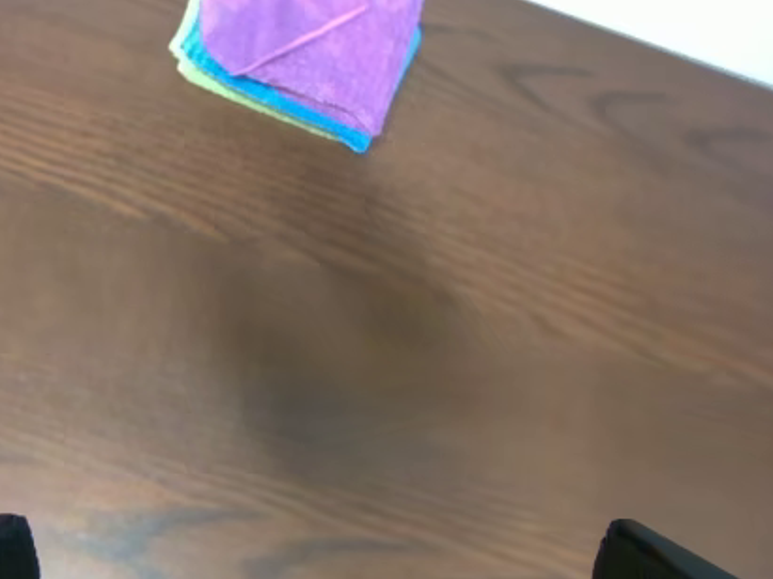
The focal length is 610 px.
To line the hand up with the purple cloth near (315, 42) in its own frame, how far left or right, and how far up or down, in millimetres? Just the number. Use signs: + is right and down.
[4, -67]
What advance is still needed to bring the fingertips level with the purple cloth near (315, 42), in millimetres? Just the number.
409
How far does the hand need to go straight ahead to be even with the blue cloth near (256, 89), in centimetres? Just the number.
41.2
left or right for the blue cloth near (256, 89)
left
